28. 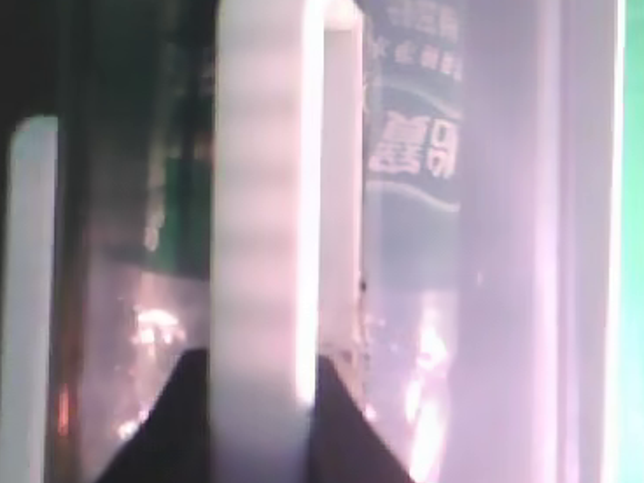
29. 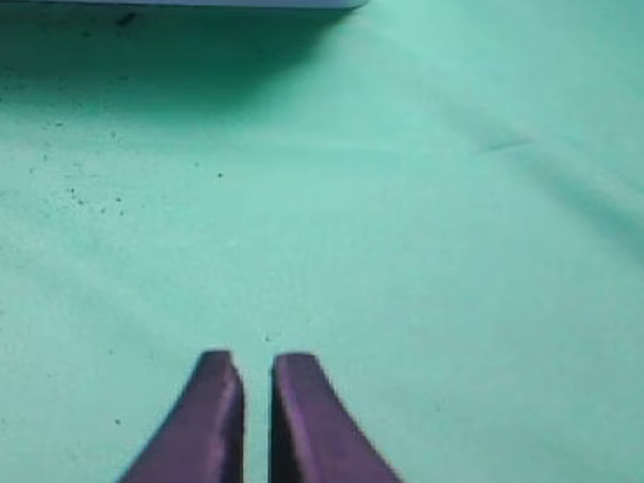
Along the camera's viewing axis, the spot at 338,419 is ninety-eight millimetres out.
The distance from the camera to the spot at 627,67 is four hundred twenty-six millimetres.
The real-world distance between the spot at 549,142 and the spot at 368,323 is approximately one hundred thirty-five millimetres.
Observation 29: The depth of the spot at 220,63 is four hundred twenty-one millimetres.
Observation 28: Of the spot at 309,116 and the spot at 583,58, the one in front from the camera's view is the spot at 309,116.
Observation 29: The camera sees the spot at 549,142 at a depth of three hundred seventy-two millimetres.
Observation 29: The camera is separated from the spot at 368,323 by two hundred ninety-one millimetres.
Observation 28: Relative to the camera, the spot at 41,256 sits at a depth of two hundred twenty-one millimetres.
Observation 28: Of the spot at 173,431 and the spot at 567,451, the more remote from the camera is the spot at 567,451.
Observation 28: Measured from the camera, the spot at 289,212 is ninety-three millimetres away.
